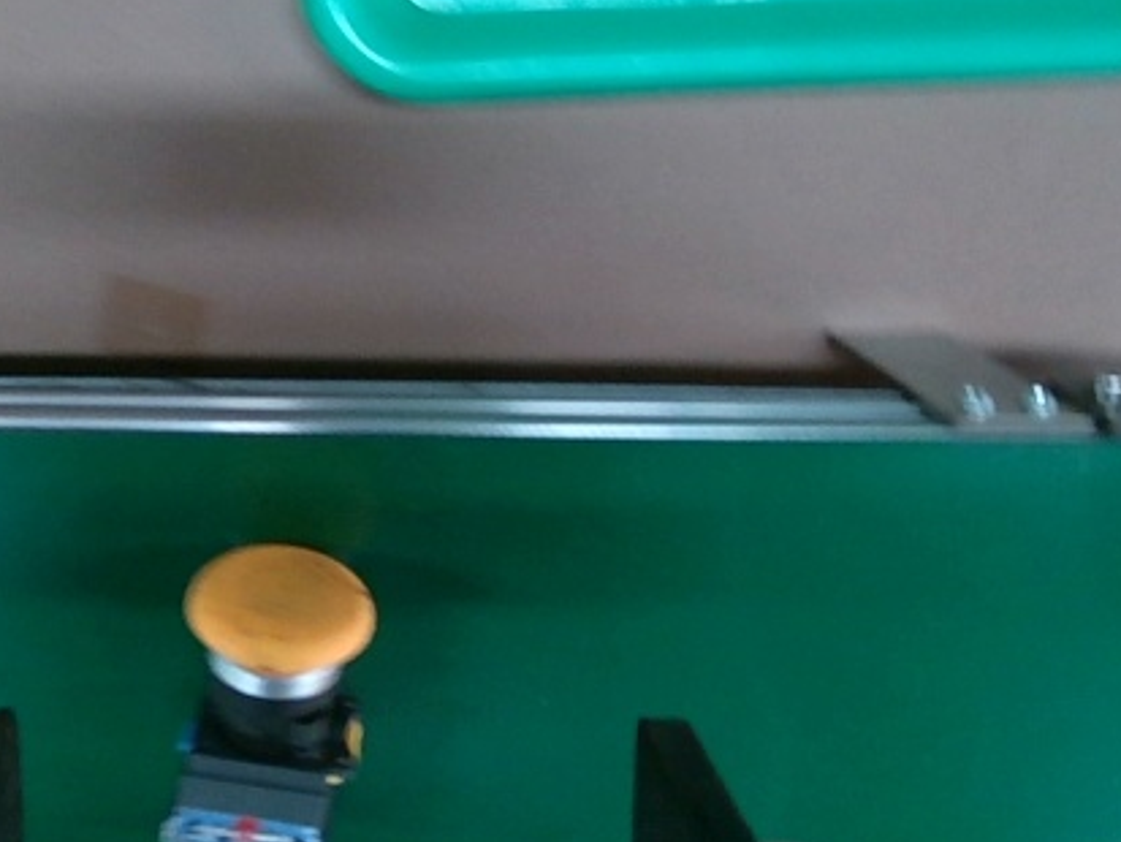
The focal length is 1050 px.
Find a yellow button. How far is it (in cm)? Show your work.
Location: (280, 609)
Edges: (185, 609), (373, 609)
Size in the image = 373 - 185 = 188 px
Actual size: about 4.0 cm
Distance from the camera = focal length * actual size / size in the image = 1050 * 4.0 / 188 = 22.3 cm
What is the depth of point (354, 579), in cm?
23.8
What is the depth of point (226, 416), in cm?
23.7
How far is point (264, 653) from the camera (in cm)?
21.7
